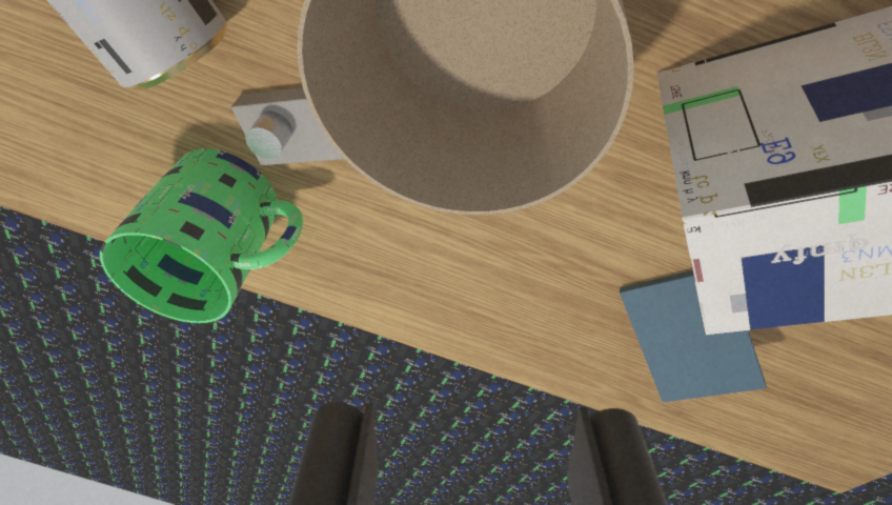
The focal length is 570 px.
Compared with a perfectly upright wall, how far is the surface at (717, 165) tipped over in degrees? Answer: Roughly 0 deg
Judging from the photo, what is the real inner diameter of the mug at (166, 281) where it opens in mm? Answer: Roughly 82 millimetres
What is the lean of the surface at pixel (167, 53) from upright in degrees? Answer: Roughly 53 deg
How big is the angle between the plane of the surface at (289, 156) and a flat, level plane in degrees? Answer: Roughly 0 deg
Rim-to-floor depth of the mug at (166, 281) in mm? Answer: Roughly 85 millimetres
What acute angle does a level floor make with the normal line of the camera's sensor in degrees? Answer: Roughly 44 deg
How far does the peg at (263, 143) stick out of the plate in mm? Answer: Roughly 19 millimetres
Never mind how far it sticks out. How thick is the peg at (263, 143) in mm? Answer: Roughly 22 millimetres
